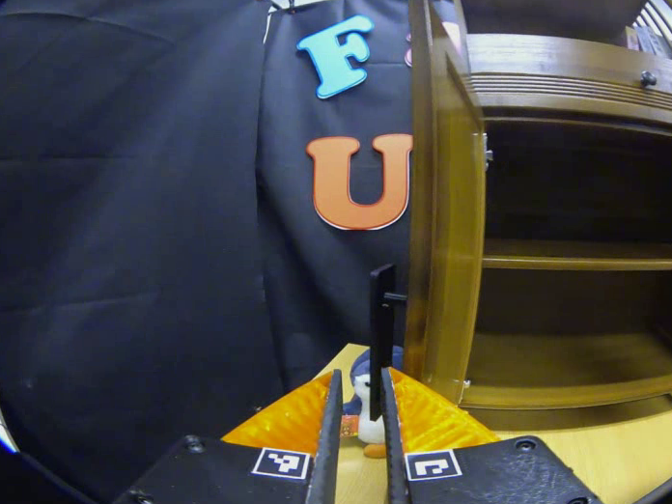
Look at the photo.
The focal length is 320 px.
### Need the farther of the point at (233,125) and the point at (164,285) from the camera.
point at (233,125)

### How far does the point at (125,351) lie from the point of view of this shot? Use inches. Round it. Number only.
22

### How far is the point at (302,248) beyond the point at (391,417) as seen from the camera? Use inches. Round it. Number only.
31

